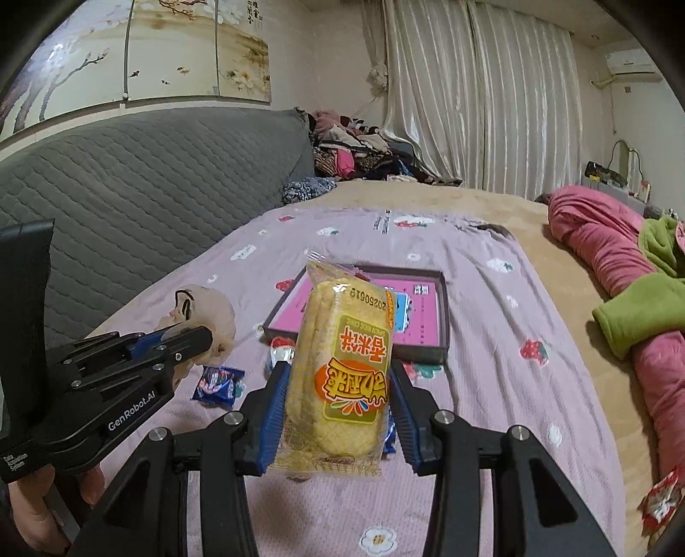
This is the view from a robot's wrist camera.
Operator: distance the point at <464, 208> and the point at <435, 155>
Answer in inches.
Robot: About 62.2 in.
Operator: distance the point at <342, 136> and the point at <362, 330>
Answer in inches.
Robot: About 81.3 in.
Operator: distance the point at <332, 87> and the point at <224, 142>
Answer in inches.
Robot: About 79.4 in.
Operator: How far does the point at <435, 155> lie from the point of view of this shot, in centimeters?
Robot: About 219.6 cm.
